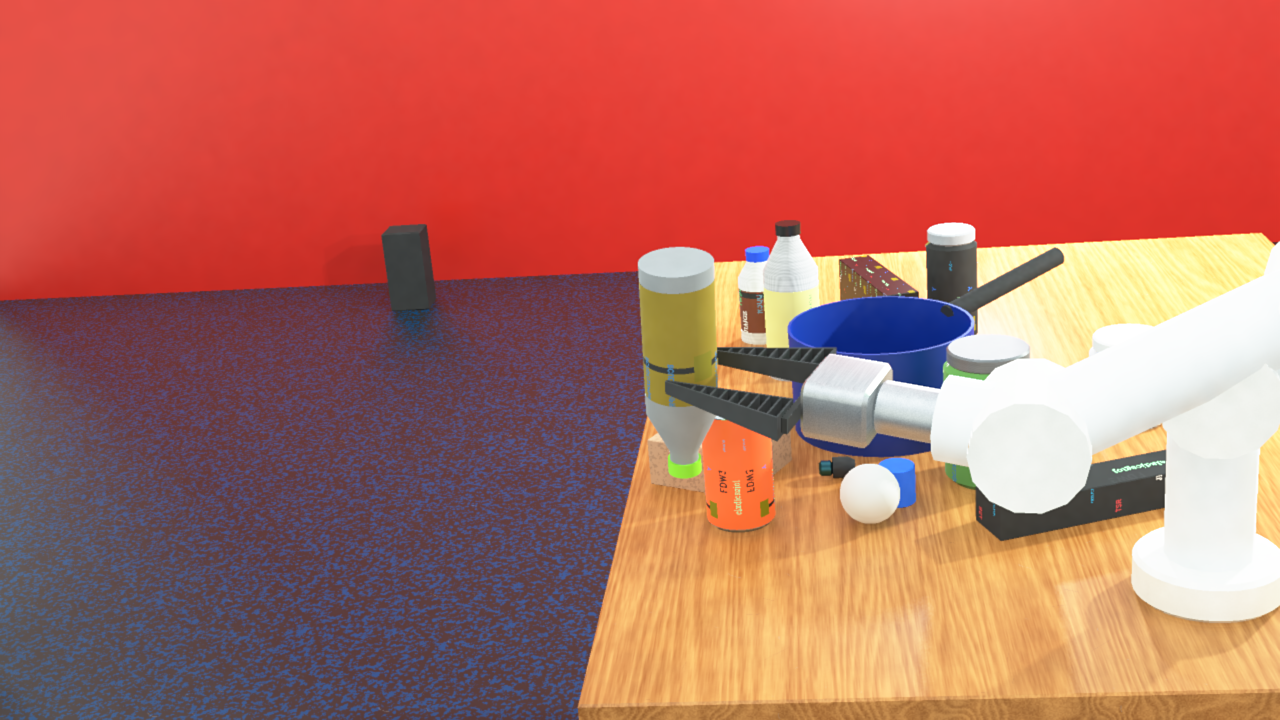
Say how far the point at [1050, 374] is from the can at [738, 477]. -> 0.34 m
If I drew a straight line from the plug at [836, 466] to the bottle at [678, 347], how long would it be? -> 0.33 m
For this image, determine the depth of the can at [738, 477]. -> 1.47 m
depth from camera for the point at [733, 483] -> 1.47 m
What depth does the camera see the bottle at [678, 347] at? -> 1.32 m
